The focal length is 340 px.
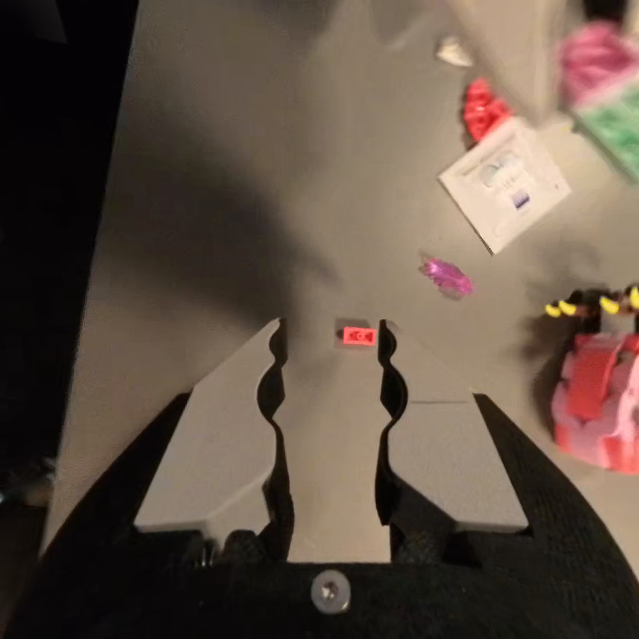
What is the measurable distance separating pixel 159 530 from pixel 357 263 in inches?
5.64

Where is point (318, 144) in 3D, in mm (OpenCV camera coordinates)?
(0, -84, 179)

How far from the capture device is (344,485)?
16.9 cm

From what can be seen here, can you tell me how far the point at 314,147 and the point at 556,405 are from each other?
18.2cm

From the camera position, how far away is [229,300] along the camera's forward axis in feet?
0.560

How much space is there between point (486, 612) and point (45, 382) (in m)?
0.289

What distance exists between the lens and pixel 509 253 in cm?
18.5

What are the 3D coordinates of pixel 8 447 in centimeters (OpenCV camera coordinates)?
(-22.0, 9.3, 24.7)

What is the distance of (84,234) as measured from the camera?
0.776 ft

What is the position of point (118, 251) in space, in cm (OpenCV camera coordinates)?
(-9.2, -3.0, 16.7)

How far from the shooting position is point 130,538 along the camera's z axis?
0.193 ft

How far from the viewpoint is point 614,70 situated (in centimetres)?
8.2

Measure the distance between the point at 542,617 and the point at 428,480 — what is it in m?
0.027

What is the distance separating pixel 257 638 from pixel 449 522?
37 mm

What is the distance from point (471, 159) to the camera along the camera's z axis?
0.604 ft

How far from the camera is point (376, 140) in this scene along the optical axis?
0.182 metres

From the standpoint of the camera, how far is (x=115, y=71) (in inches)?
8.93

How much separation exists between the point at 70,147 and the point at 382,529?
0.297 m
